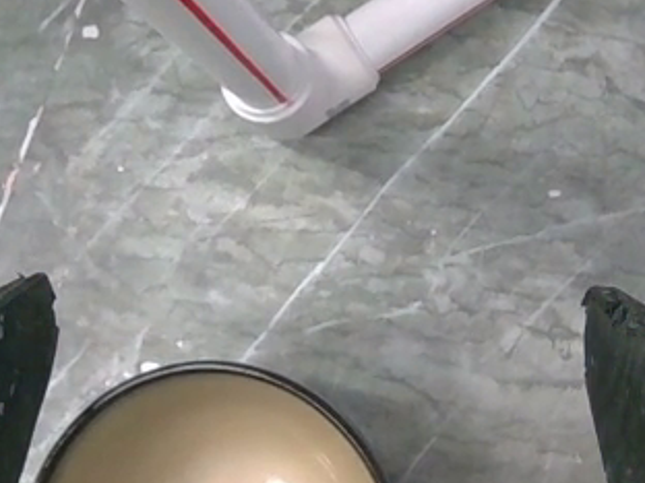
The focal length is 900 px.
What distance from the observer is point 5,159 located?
1.239ft

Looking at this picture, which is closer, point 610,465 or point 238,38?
point 610,465

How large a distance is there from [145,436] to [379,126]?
0.145 metres

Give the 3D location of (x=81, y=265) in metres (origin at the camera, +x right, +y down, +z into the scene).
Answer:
(-0.098, 0.009, 0.369)

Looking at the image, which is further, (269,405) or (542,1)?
(542,1)

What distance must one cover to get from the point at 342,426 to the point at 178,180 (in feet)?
0.441

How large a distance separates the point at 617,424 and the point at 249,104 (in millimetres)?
200

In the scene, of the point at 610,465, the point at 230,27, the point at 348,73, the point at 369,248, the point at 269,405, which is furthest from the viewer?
the point at 369,248

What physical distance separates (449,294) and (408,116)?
0.234 ft

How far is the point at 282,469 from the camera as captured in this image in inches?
13.25

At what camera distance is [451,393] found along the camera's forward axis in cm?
34.1

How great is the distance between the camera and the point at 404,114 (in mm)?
352

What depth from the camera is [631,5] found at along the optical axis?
341 mm

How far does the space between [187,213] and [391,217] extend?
0.271 ft

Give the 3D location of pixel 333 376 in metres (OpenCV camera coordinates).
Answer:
(0.005, 0.052, 0.349)

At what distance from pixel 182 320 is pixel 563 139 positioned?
165 millimetres

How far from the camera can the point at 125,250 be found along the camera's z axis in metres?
0.366

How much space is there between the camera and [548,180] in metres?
0.342

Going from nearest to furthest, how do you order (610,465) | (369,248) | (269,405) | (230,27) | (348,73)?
(610,465), (230,27), (269,405), (348,73), (369,248)

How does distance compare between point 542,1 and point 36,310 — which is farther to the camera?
point 542,1

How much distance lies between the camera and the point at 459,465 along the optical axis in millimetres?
339

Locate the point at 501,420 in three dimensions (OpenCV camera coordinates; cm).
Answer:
(6.7, 6.6, 33.8)

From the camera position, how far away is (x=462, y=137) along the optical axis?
34.8 centimetres
